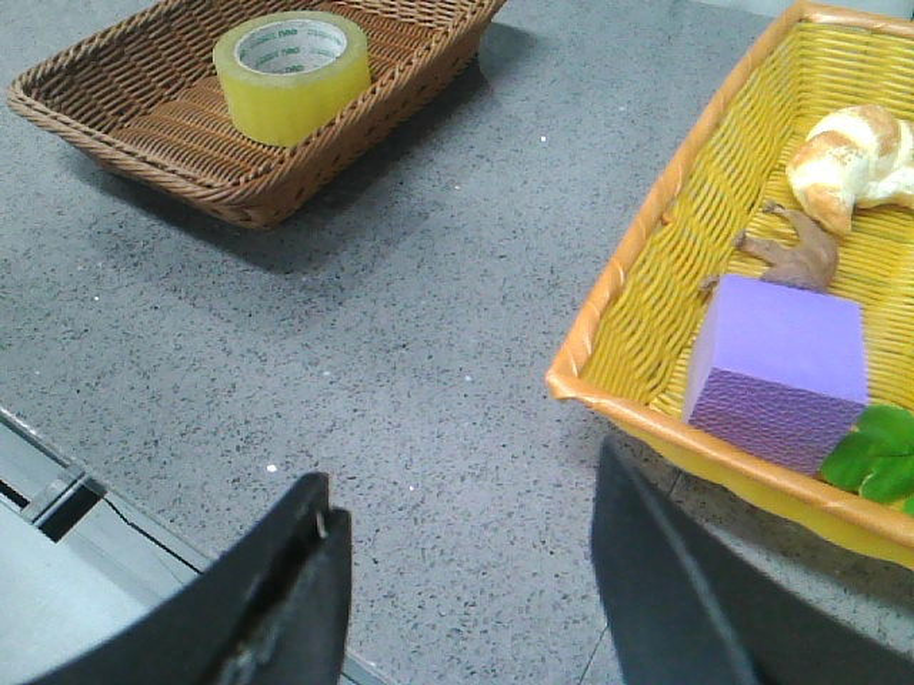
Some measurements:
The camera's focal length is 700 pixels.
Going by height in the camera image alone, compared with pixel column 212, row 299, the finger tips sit lower.
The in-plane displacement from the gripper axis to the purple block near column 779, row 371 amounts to 12.9 cm right and 4.8 cm down.
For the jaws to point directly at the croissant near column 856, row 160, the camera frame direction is up.
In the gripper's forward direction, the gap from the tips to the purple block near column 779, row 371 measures 16.8 cm.
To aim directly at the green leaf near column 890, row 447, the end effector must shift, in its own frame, down.
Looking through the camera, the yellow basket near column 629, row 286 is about 34.4 cm away.
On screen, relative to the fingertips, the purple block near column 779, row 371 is higher.
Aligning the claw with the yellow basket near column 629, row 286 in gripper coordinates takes 8.2 cm right and 3.2 cm down.
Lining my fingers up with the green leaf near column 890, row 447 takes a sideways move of 18.6 cm right.
